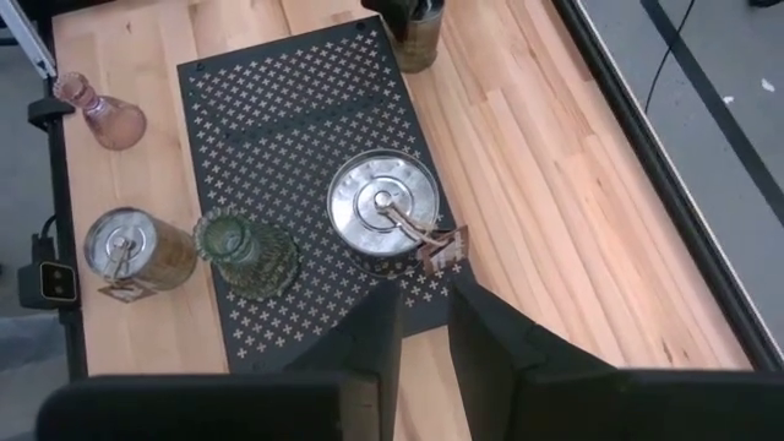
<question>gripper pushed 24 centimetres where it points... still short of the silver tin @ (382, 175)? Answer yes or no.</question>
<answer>No</answer>
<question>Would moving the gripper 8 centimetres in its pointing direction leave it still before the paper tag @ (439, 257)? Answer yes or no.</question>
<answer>Yes</answer>
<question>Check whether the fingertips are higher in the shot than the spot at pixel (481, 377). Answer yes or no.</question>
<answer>Yes.</answer>
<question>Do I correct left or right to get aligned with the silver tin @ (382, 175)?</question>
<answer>Left, that's it.</answer>
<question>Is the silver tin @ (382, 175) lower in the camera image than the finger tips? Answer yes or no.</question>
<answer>No.</answer>
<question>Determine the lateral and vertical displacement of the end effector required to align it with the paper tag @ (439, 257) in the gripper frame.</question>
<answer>Move the gripper 2.4 centimetres right and 6.2 centimetres down.</answer>
